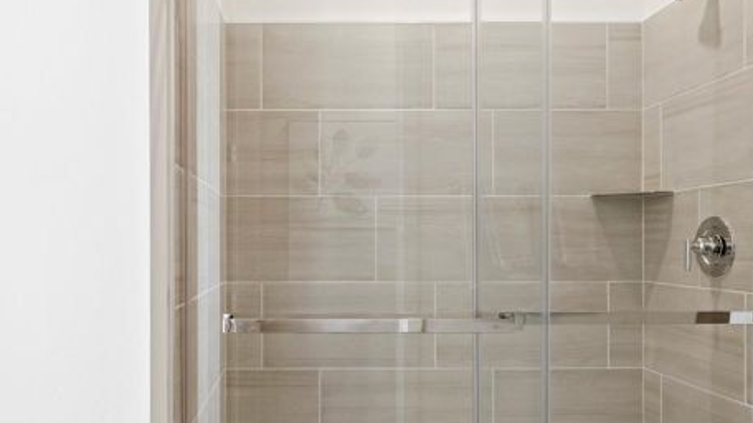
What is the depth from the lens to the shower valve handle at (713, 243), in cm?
148.8
